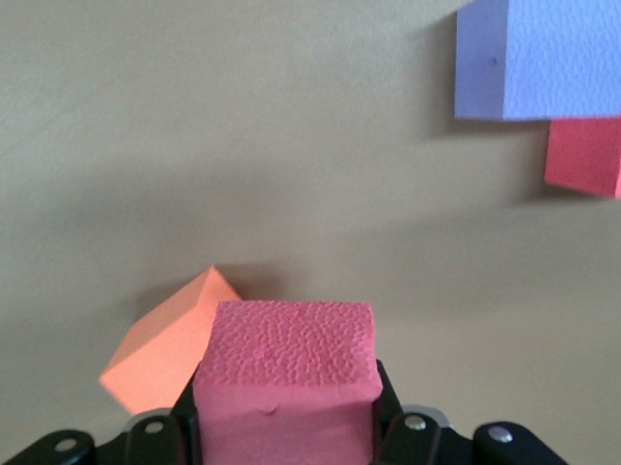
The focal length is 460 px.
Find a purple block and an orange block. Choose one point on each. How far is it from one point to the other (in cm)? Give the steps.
Purple block: at (541, 44), depth ≈ 20.8 cm
Orange block: at (158, 354), depth ≈ 22.4 cm
Difference across the image ≈ 23.1 cm
Depth difference = 22.4 - 20.8 = 1.6 cm
Total distance = √(difference across the image² + depth difference²) = √(23.1² + 1.6²) = 23.2 cm
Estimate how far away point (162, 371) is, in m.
0.225
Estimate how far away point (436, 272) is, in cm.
28.9
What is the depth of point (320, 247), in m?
0.278
